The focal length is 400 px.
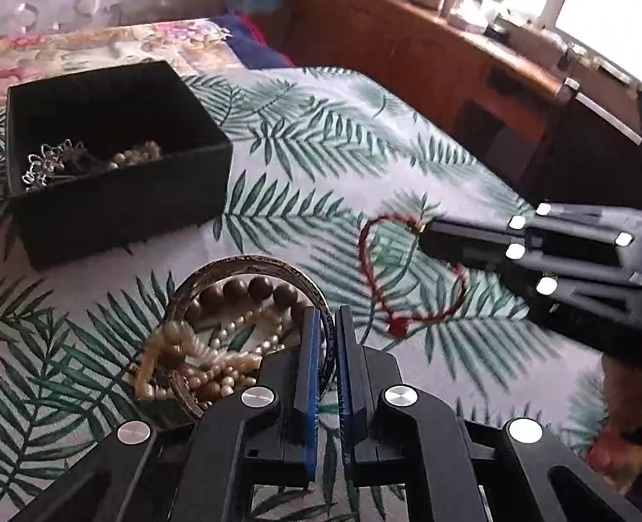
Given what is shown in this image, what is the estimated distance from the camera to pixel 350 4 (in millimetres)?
1433

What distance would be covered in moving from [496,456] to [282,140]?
0.306m

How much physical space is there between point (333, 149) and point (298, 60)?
169.2 centimetres

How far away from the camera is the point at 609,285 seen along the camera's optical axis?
0.136 metres

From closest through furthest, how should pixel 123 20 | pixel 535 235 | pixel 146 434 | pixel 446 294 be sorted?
1. pixel 146 434
2. pixel 535 235
3. pixel 446 294
4. pixel 123 20

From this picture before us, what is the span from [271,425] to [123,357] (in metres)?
0.126

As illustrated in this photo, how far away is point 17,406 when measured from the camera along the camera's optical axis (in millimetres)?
136

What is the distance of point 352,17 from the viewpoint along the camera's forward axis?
57.03 inches

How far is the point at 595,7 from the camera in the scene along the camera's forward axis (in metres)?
1.084

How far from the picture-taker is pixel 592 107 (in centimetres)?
57.0

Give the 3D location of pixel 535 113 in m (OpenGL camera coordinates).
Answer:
(0.684, 0.452, -1.071)

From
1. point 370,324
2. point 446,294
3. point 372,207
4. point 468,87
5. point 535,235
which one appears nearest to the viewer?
point 535,235

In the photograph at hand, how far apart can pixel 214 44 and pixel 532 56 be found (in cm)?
121.9

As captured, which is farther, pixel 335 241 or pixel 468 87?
pixel 468 87

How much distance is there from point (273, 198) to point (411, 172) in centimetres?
14.1

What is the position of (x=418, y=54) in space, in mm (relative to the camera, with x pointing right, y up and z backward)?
(362, 759, -1304)

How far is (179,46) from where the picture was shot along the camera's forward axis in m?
1.074

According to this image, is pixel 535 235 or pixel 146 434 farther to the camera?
pixel 535 235

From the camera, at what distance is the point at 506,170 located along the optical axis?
1.586 meters

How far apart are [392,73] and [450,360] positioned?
1.451m

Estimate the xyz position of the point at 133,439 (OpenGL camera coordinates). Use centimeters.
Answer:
(-3.6, -3.6, -6.7)

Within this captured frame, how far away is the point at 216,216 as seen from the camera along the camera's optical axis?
0.248m

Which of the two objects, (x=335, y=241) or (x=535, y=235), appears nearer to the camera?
(x=535, y=235)
